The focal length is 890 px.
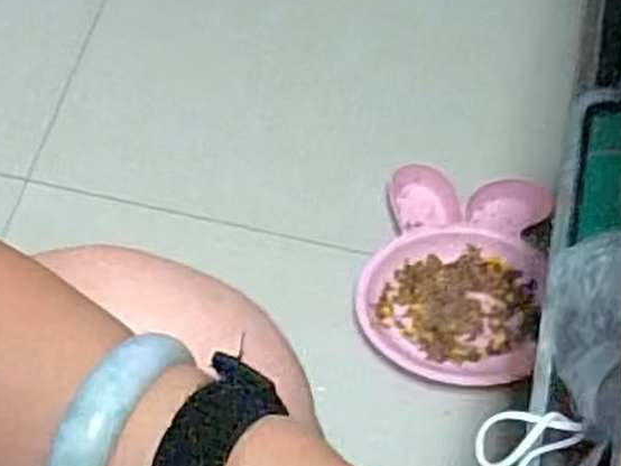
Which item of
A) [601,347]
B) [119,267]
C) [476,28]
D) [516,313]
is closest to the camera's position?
[119,267]

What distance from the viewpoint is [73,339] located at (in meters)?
0.265

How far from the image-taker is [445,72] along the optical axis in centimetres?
165.6

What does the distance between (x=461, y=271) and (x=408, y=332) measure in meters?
0.089

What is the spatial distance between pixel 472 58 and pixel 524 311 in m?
0.808

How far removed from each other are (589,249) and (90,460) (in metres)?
0.475

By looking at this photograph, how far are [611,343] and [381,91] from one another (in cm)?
126.0

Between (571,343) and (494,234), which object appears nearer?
(571,343)

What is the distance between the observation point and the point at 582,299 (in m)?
0.623

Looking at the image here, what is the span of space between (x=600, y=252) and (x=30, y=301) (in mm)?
447

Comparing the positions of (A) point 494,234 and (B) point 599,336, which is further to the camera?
(A) point 494,234

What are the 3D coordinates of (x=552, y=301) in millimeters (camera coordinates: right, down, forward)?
(178, 51, 646)

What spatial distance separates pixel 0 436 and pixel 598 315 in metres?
0.454

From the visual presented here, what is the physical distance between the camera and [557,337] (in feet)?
2.094

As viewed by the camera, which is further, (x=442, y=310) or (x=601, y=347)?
(x=442, y=310)

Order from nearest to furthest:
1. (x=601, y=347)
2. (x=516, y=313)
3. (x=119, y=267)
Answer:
(x=119, y=267)
(x=601, y=347)
(x=516, y=313)

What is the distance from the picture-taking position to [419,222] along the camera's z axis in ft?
3.286

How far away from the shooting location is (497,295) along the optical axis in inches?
37.07

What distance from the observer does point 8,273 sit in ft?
0.945

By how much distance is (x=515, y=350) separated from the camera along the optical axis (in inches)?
36.09

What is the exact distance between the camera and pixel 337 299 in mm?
944

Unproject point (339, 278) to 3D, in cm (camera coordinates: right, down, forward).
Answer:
(3.1, 4.9, 95.3)

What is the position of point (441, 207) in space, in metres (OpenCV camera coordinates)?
(0.148, -0.029, 1.003)
